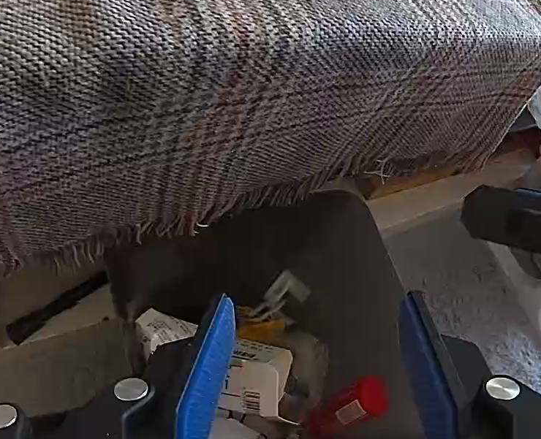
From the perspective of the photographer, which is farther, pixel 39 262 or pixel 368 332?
pixel 368 332

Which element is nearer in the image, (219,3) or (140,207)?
(219,3)

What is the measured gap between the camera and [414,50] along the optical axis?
0.20 metres

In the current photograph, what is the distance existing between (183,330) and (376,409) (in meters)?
0.17

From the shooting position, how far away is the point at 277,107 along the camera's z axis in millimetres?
199

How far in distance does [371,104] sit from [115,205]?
0.14 m

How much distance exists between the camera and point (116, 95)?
0.492 ft

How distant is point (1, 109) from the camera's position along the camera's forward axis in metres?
0.13

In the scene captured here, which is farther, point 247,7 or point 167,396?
point 247,7

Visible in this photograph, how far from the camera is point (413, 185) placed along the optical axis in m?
0.60

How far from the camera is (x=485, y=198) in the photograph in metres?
0.14

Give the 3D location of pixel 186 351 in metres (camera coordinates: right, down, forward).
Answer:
(-0.019, 0.029, 0.095)

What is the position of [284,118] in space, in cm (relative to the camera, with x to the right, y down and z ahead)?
(0.6, -4.8, 20.9)

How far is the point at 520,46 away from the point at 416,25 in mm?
103

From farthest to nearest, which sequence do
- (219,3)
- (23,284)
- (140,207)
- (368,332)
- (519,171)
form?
(519,171), (23,284), (368,332), (140,207), (219,3)

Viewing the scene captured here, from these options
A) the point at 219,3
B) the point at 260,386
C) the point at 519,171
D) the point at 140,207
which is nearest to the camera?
the point at 219,3

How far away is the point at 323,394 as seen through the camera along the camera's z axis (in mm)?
399

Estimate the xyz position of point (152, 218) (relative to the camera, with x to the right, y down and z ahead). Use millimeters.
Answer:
(-65, 0, 240)

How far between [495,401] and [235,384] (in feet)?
0.89

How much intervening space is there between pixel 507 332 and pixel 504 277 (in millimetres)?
92

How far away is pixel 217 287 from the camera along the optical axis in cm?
42.0

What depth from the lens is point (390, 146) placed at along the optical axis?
291mm

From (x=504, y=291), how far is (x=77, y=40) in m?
0.67
